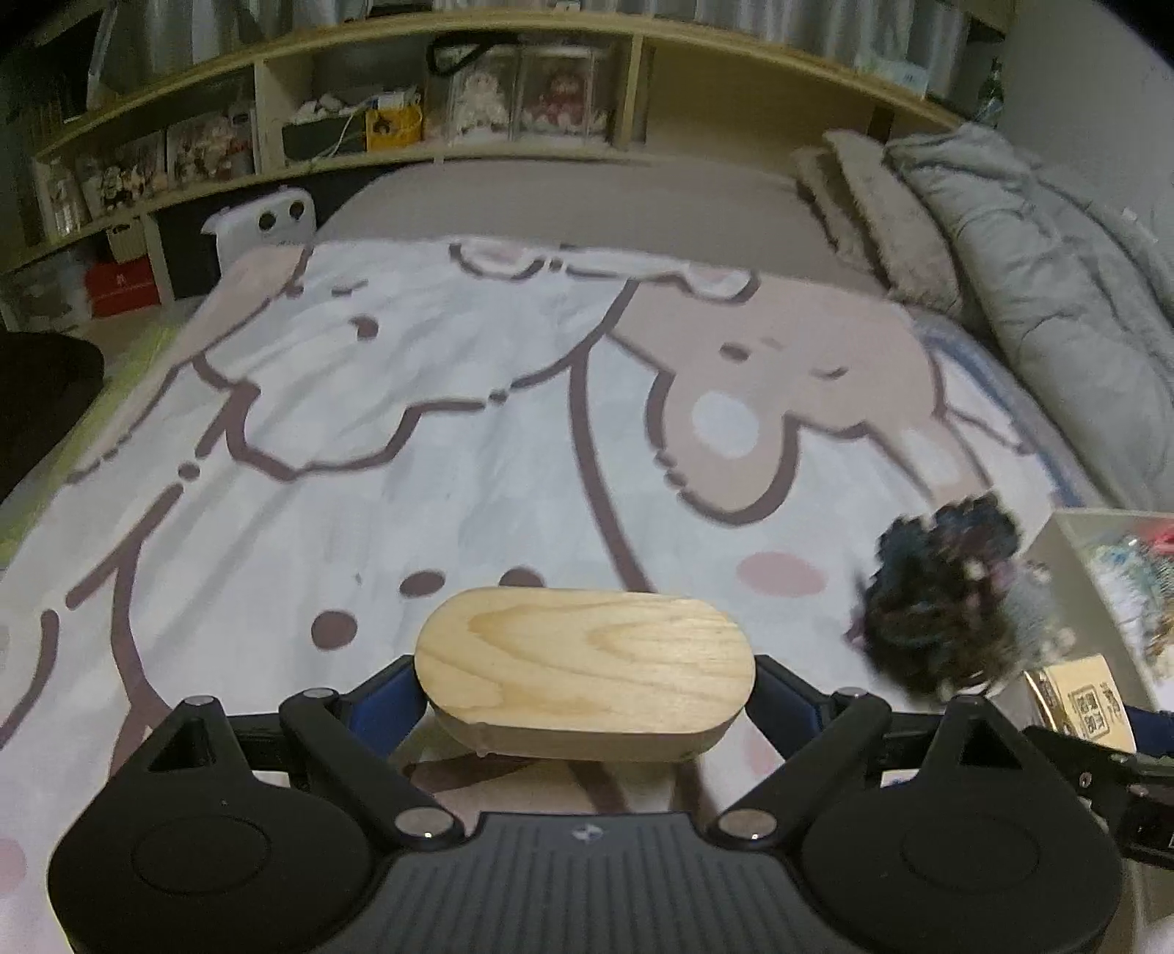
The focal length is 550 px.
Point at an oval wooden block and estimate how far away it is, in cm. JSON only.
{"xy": [584, 661], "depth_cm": 13.1}
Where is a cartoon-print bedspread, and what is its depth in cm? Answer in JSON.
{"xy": [412, 441], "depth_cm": 28.6}
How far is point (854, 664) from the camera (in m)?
0.223
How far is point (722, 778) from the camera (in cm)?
18.2
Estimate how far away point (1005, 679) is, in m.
0.219
